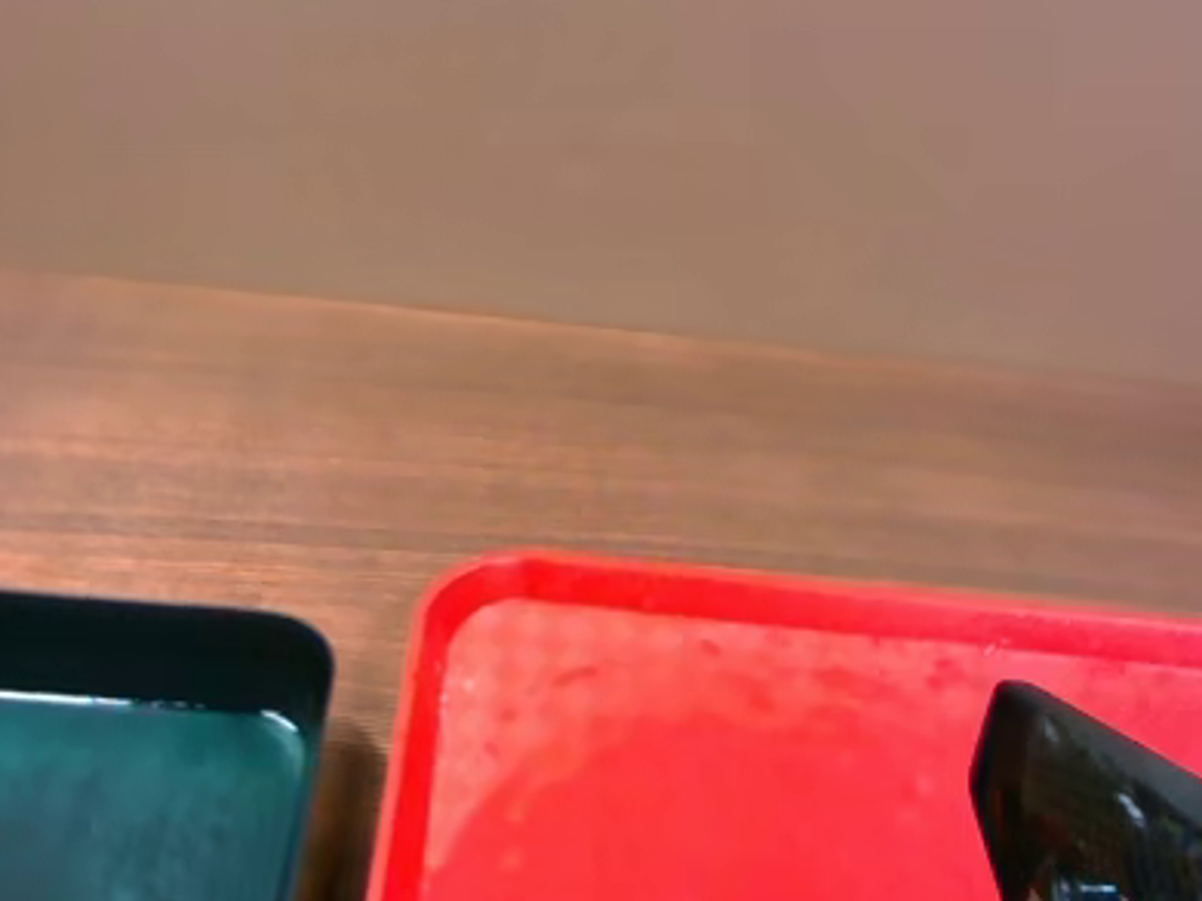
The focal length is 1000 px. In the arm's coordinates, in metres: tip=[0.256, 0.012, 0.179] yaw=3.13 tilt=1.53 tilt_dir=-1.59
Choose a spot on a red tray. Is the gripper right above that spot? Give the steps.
Red tray: pixel (481, 822)
Spot straight below the gripper: below the image
Gap right in the image: about 0.017 m
Gap up in the image: about 0.136 m
Image right, in the arm's axes = (cos(yaw), sin(yaw)) = (cos(3.13), sin(3.13)) = (-1.000, 0.012)
Image up, in the arm's axes = (-sin(yaw), cos(yaw)) = (-0.012, -1.000)
Move = gap right * image right + gap up * image up = 0.017 * (-1.000, 0.012) + 0.136 * (-0.012, -1.000) = (-0.019, -0.136) m
New position = tip + move = (0.256, 0.012) + (-0.019, -0.136) = (0.237, -0.124) m
Length of the move = sqrt((-0.019)^2 + (-0.136)^2) = 0.137 m
Lined up (within 0.02 m)? 0.137 >= 0.02, so no
